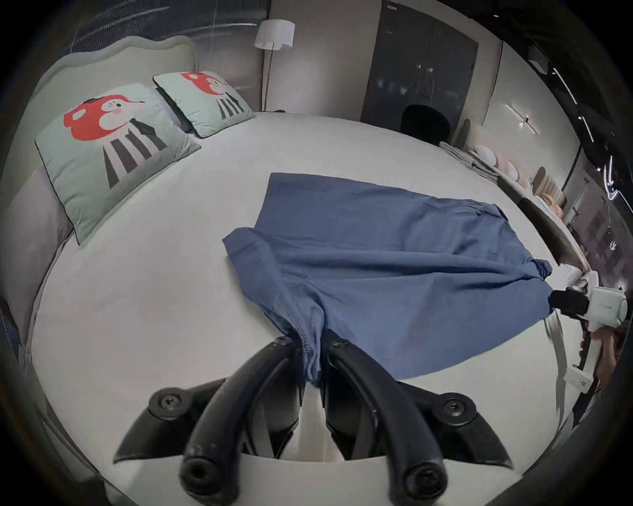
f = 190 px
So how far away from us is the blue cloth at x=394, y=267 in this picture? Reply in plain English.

195 mm, roughly.

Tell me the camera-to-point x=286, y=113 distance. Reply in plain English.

Looks like 880 mm.

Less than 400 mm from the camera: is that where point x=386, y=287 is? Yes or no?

Yes

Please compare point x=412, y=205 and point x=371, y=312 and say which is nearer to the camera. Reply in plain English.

Point x=371, y=312, I think.

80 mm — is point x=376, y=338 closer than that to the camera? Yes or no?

No

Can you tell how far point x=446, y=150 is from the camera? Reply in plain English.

About 869 mm from the camera.

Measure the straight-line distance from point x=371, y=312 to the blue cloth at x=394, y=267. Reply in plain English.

I'd say 60 mm.

